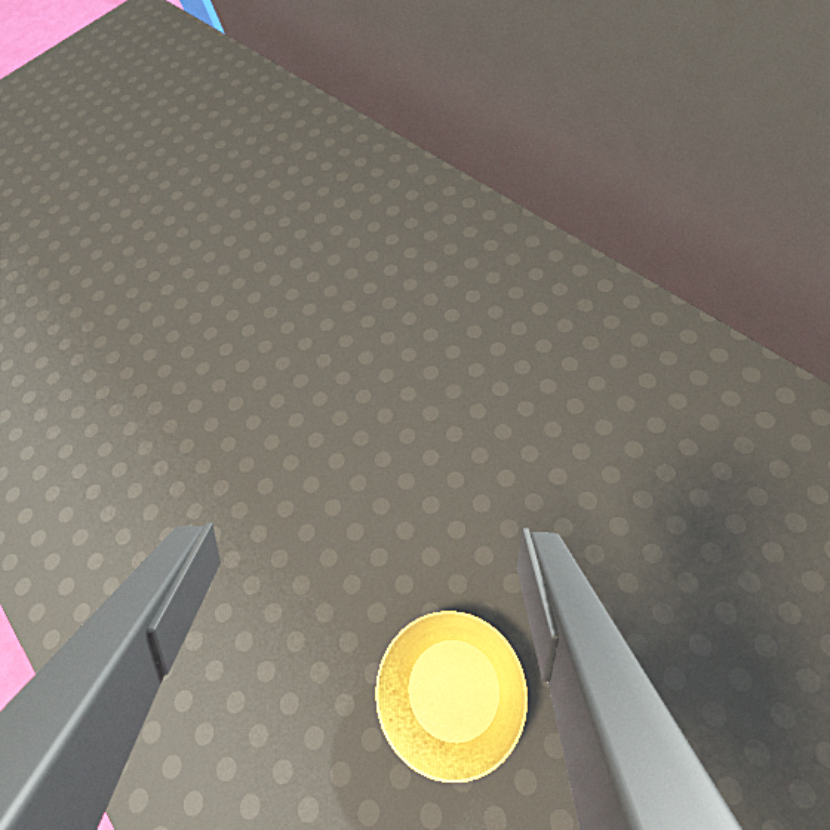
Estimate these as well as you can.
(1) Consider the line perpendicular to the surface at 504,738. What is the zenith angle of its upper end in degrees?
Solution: 64 degrees
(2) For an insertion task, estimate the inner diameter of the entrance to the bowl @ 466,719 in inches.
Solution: 4 inches
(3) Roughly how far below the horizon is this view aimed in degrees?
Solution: 64 degrees
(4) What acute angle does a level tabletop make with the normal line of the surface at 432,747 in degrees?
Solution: 34 degrees
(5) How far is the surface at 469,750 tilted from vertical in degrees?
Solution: 34 degrees
